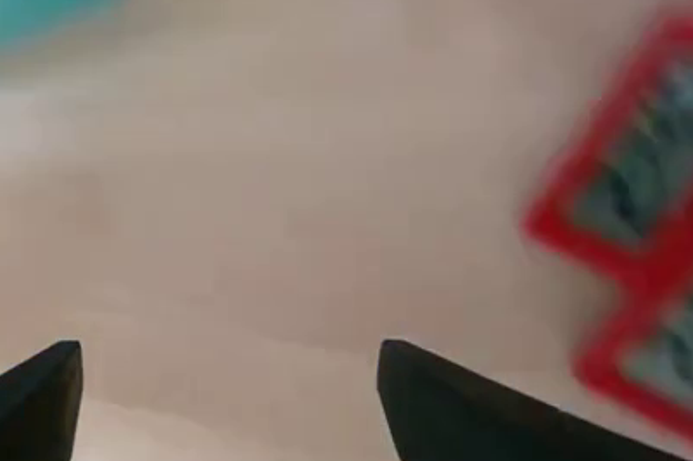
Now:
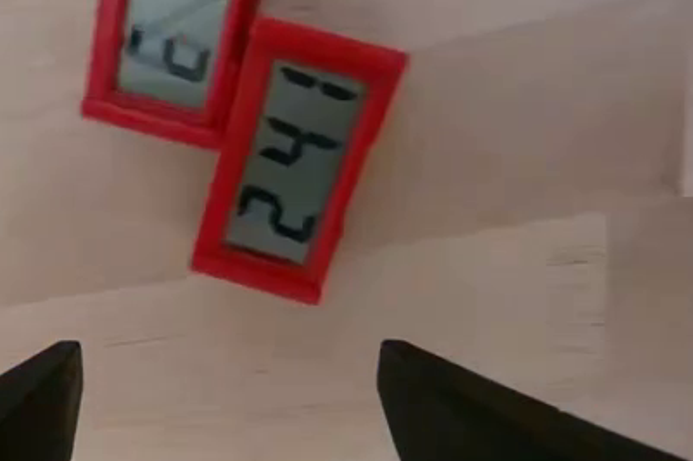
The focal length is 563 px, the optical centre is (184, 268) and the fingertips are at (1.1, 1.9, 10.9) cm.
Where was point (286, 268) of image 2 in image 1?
[680, 410]
